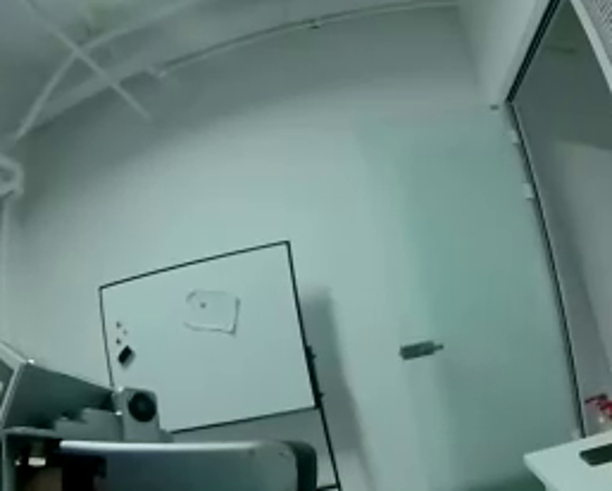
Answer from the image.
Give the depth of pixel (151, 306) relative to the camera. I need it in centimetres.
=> 200.7 cm
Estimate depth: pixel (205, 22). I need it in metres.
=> 2.416 m
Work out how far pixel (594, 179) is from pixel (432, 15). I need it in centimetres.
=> 168.2 cm
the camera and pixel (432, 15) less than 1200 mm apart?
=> nope
